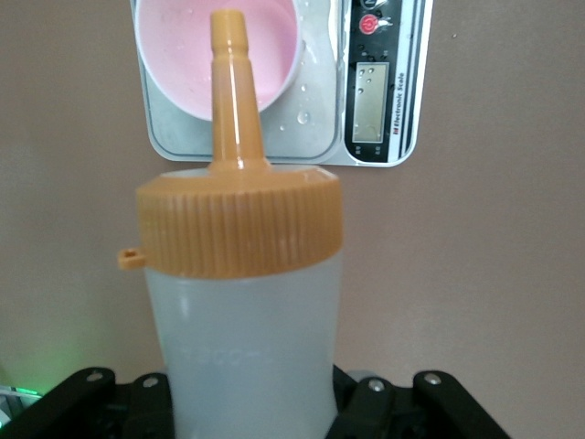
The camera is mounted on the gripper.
Where along the depth axis is the surface at (x=517, y=368), counting from the camera?
A. 32.8 cm
B. 20.1 cm
A
what is distance of the surface at (x=383, y=94) to the camera
A. 51.0 cm
B. 24.7 cm
B
How far is the surface at (x=249, y=196) from me, looking through this camera?
A. 3.9 cm
B. 6.8 cm
B
Tell me the depth offset from the surface at (x=525, y=331) to the surface at (x=37, y=273).
A. 31.3 cm
B. 7.1 cm
C. 3.4 cm
D. 14.8 cm
B
Judge whether the surface at (x=444, y=70) lies more than 41 cm away from the camera.
A. Yes
B. No
B
Depth reading at the surface at (x=387, y=58)?
A. 14.4 cm
B. 8.7 cm
C. 23.9 cm
C
Based on this photo, what's the distance between the surface at (x=444, y=70) and the surface at (x=387, y=58)?
A. 4.8 cm
B. 9.6 cm
A
